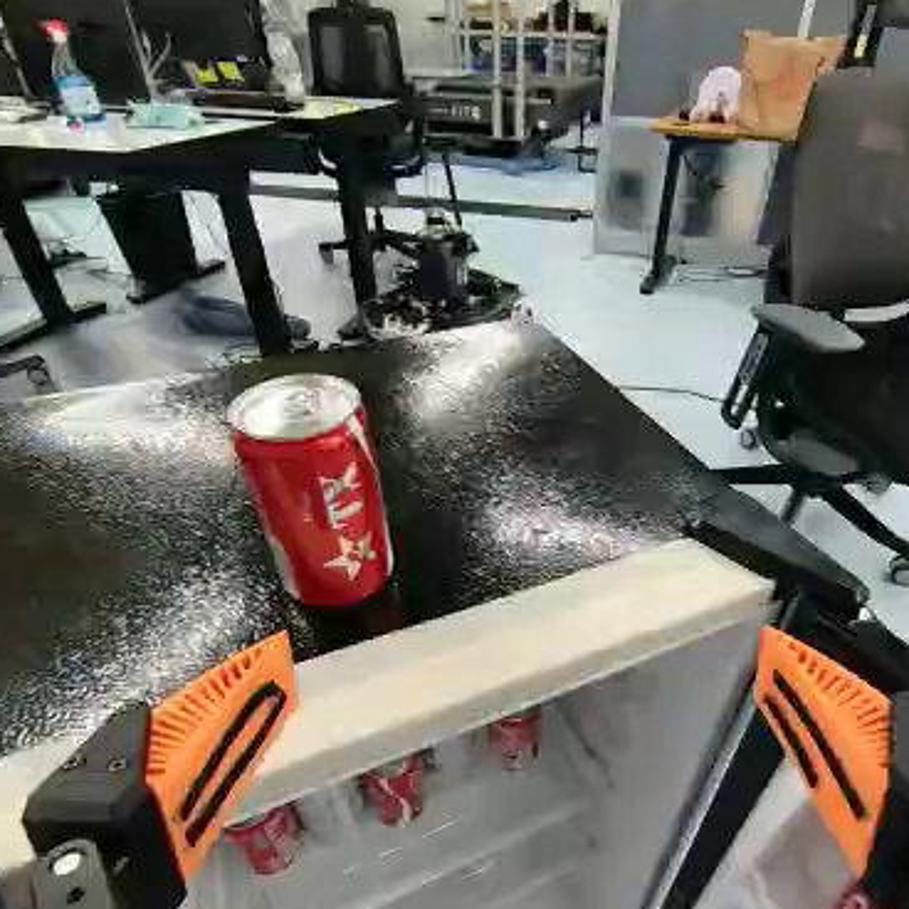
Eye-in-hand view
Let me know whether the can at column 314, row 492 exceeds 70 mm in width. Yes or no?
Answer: No
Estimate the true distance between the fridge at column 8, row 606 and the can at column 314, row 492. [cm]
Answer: 18.1 cm
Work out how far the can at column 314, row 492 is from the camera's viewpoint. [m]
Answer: 0.251 m
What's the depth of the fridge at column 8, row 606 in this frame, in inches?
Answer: 11.4 in
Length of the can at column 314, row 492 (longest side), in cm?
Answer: 11.4 cm
